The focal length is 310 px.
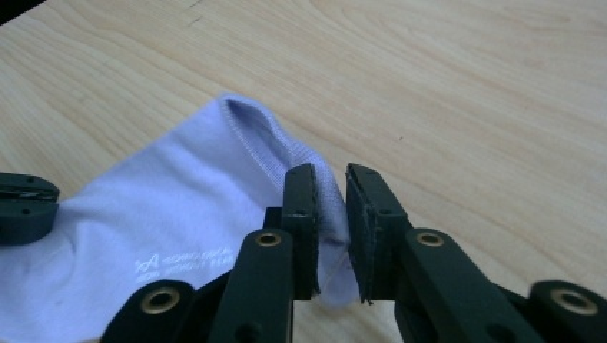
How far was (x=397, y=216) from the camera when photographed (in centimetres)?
7.4

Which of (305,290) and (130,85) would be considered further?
(130,85)

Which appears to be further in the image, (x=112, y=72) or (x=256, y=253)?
(x=112, y=72)

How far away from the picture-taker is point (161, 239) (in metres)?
0.123

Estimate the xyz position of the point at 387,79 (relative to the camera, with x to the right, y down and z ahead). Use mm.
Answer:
(48, -53, 178)

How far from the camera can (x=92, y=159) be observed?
0.579 feet

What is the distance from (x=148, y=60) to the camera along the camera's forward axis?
0.220m

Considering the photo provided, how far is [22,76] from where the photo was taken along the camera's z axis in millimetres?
232

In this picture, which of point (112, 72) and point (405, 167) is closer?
point (405, 167)

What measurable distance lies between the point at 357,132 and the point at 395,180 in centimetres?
3.4

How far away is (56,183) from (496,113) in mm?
237

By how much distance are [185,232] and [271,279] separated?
0.254 feet

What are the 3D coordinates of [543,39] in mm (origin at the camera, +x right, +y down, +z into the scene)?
(139, -76, 178)

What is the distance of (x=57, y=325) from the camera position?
10.5 centimetres

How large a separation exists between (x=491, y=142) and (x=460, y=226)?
4.8 centimetres

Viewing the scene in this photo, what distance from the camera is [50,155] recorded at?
18.3cm

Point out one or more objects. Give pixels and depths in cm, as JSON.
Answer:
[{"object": "sock", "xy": [178, 215], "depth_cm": 13.0}, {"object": "ribbed cuff", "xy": [287, 153], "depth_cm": 11.5}]

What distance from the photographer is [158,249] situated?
12.0 cm
